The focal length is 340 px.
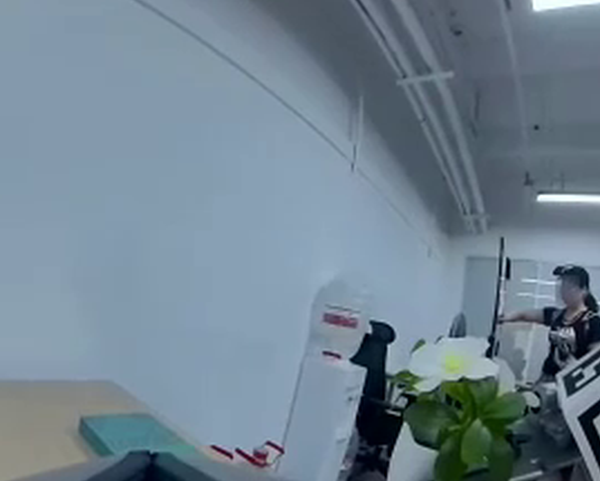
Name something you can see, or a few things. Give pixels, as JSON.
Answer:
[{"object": "plant", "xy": [457, 415]}]

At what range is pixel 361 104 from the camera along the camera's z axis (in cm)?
263.0

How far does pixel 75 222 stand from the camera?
820 millimetres

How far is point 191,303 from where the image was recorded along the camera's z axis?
3.958 feet

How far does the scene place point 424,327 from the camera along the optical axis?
4.418 m

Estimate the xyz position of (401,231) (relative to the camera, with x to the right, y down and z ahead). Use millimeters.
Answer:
(928, -89, 3349)

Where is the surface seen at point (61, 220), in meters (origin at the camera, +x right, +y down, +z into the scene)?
(-0.641, -0.078, 0.784)

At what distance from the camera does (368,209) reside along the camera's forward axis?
2650 mm

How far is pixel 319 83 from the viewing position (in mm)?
2091

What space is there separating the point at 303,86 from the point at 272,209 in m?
0.785

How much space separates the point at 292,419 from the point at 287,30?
216.9 centimetres

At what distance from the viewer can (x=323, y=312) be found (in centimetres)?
198.8

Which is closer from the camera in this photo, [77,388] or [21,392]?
[21,392]

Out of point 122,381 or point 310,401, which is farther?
point 310,401

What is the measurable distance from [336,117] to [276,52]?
646 millimetres

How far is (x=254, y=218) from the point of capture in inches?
59.92

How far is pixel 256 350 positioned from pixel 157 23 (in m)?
1.430

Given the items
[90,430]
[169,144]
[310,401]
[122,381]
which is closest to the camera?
[90,430]
